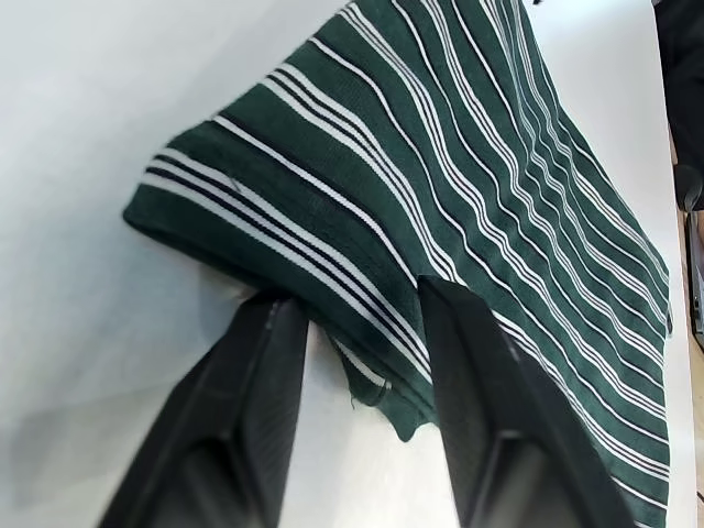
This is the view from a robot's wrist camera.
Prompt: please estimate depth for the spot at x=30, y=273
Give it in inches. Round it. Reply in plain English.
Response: The estimated depth of the spot at x=30, y=273 from the camera is 3 in.

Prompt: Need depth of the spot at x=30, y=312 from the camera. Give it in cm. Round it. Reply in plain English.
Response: Looking through the camera, the spot at x=30, y=312 is about 7 cm away.

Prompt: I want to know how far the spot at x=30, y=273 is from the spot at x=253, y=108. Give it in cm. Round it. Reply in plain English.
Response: From the spot at x=30, y=273 to the spot at x=253, y=108 it is 6 cm.

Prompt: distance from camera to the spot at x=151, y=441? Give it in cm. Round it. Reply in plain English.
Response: The spot at x=151, y=441 has a depth from the camera of 5 cm.

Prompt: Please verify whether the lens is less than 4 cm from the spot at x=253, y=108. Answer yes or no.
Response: no

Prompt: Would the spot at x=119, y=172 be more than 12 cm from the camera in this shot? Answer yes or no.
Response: no

